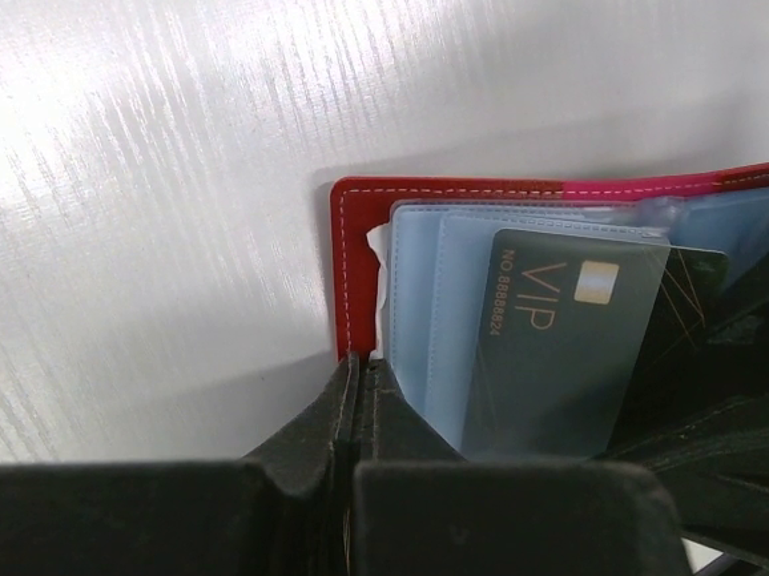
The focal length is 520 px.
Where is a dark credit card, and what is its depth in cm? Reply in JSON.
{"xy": [570, 301], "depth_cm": 12.6}
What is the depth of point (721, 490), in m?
0.117
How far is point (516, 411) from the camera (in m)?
0.143
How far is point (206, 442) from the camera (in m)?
0.141
